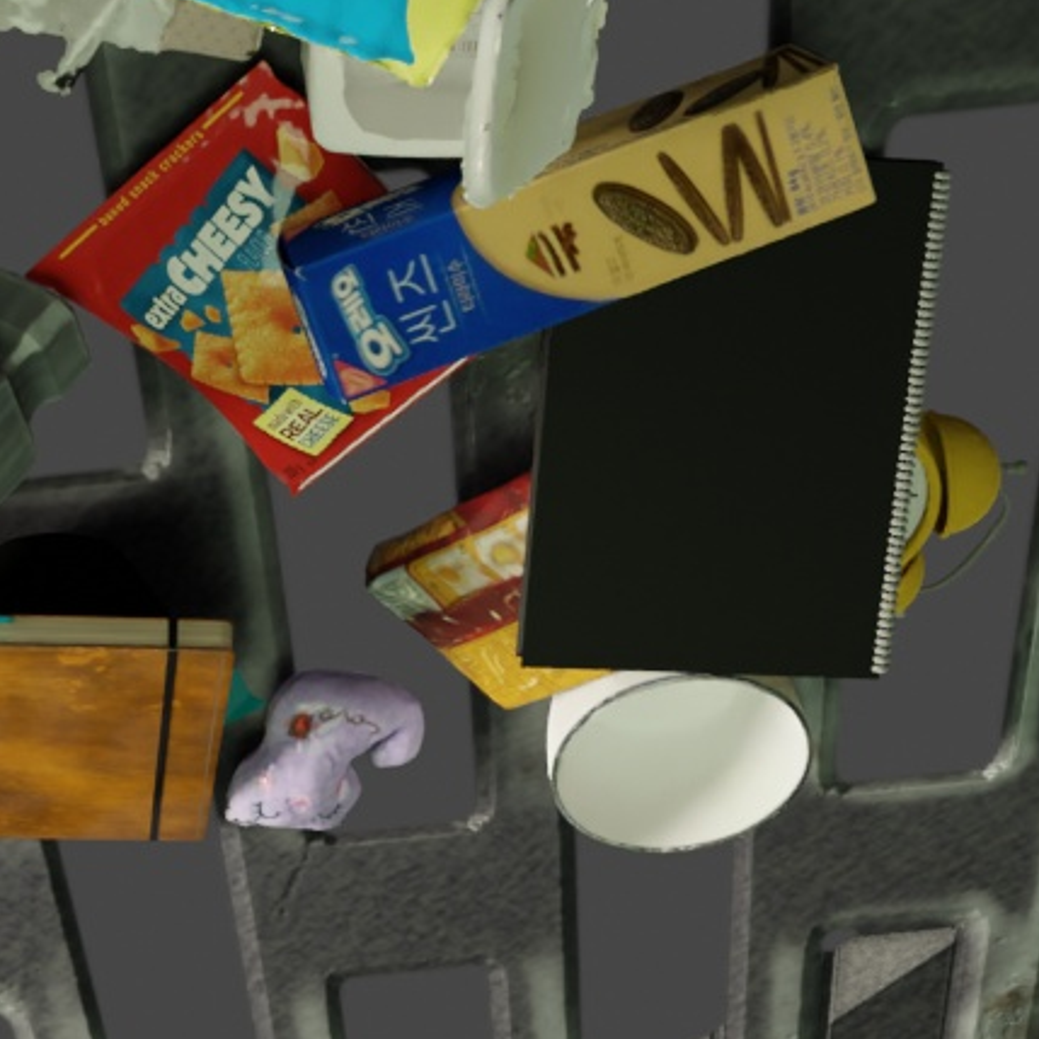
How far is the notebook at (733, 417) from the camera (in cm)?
85.8
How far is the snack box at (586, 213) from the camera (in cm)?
79.5
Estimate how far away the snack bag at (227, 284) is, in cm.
84.8
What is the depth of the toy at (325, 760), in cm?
101.6
